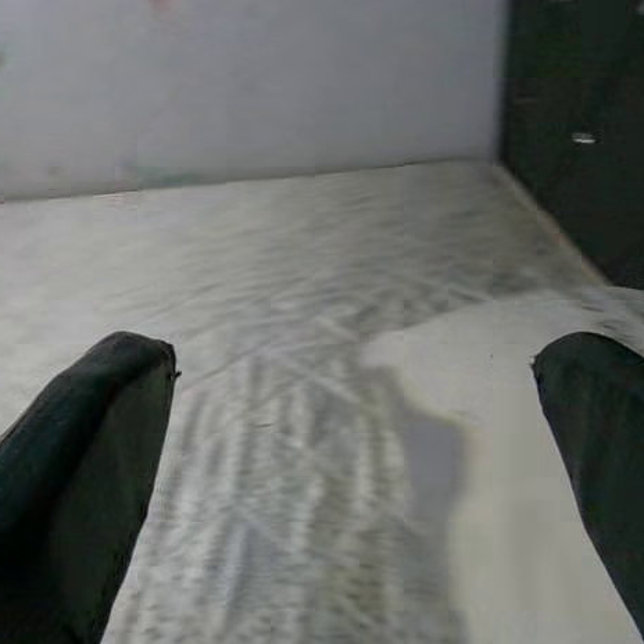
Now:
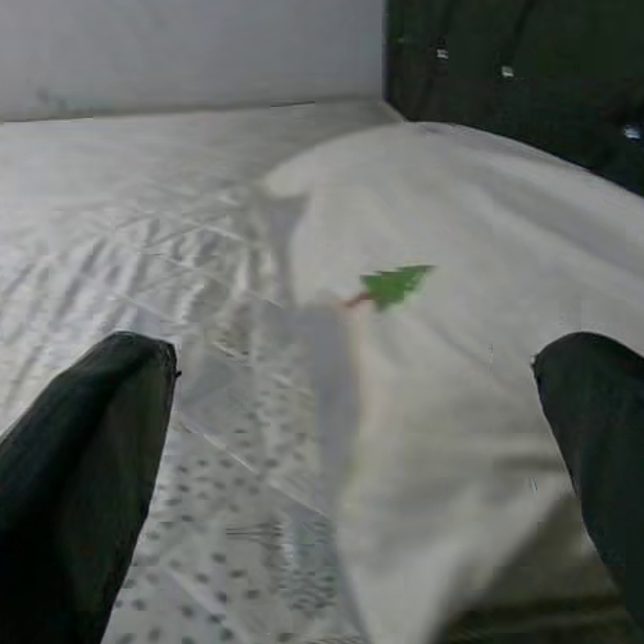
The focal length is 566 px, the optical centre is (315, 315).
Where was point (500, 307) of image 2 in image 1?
out of view
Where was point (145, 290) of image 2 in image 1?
[255, 492]
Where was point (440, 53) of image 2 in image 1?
[579, 137]
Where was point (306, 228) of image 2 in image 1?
[475, 519]
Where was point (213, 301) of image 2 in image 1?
[336, 519]
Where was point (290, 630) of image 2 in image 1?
out of view
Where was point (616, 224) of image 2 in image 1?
out of view
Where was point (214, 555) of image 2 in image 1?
out of view
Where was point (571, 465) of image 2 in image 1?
on the gripper
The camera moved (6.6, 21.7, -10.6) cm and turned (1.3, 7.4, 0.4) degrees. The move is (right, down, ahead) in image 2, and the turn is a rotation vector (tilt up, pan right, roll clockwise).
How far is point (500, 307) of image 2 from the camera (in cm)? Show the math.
In image 1: out of view, so can't triangulate
Depth ≈ 32.2 cm
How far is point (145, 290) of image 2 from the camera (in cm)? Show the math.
In image 1: (255, 492)
Lens distortion: small
With the camera's turn undone = (255, 492) rotated by (-1.3, -7.4, -0.4) degrees = (180, 511)
Parallax in y = 511 - 290 = 221 px
Pixels from centre = 511 - 315 = 196 px
Depth = (focal length * move down - pixels from centre * move ahead) / parallax = (566 * 21.7 - 196 * (-10.6)) / 221 = (12282.2 - (-2077.6)) / 221 = 14359.8 / 221 = 65.0 cm
